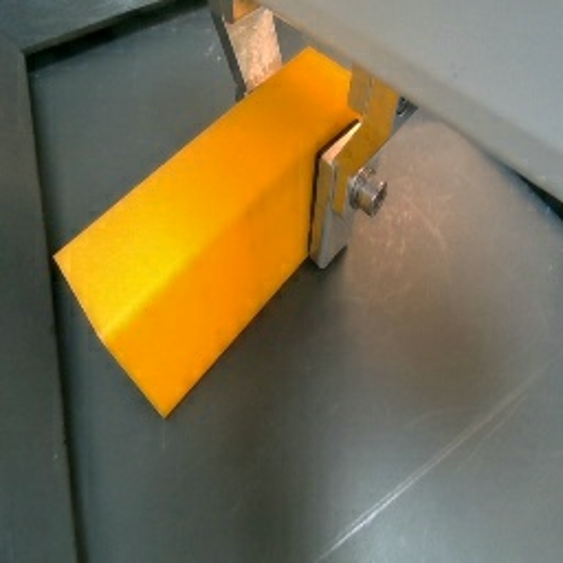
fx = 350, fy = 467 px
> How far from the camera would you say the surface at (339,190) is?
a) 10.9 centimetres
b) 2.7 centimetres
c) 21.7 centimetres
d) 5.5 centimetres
a) 10.9 centimetres
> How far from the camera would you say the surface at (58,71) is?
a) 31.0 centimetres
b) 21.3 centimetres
b) 21.3 centimetres
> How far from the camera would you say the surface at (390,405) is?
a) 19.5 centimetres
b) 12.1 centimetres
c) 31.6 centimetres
b) 12.1 centimetres
